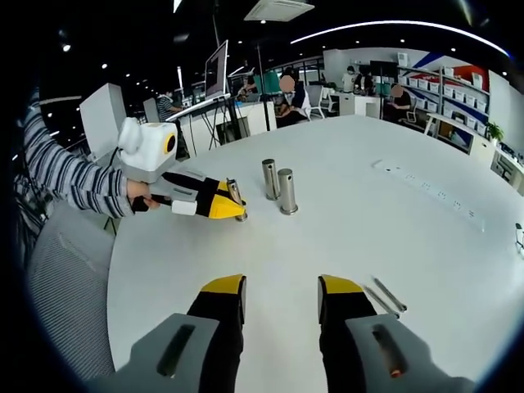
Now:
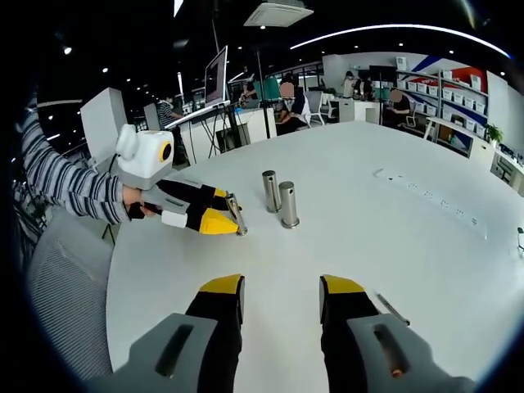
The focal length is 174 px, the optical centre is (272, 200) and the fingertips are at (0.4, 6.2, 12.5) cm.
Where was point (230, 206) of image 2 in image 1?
[231, 191]
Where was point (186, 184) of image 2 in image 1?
[189, 177]
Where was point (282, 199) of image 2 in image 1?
[281, 186]
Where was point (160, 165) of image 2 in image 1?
[164, 158]
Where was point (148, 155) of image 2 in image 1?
[153, 148]
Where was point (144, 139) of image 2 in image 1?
[148, 132]
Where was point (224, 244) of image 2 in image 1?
[226, 231]
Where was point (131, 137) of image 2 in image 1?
[134, 130]
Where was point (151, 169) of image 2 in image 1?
[156, 162]
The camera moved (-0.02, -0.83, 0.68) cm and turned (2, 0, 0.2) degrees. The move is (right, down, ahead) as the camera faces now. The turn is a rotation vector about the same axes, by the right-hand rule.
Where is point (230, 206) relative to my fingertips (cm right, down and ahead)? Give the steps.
Same point in image 1: (231, 191)
Lens distortion: small
With the camera's turn undone = (231, 191) rotated by (-2, 0, -0.2) degrees = (231, 197)
Disparity in y = 197 − 206 = -9 px, too small to triangulate
Depth by eye ≈ 21.3 cm
Right of the camera ≈ -5.3 cm
Down from the camera ≈ 0.8 cm
From the fingertips = (right, down, depth) − fingertips = (-5.3, 0.8, 21.3) − (0.4, 6.2, 12.5) = (-5.7, -5.4, 8.8) cm
Between the fingers? no
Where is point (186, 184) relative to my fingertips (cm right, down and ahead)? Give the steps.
Same point in image 1: (189, 177)
Lens distortion: small
With the camera's turn undone = (189, 177) rotated by (-2, 0, -0.2) degrees = (189, 183)
Disparity in x = 189 − 186 = 3 px, too small to triangulate
Depth by eye ≈ 22.8 cm
Right of the camera ≈ -12.5 cm
Down from the camera ≈ -2.3 cm
From the fingertips = (right, down, depth) − fingertips = (-12.5, -2.3, 22.8) − (0.4, 6.2, 12.5) = (-12.9, -8.5, 10.3) cm
Between the fingers? no
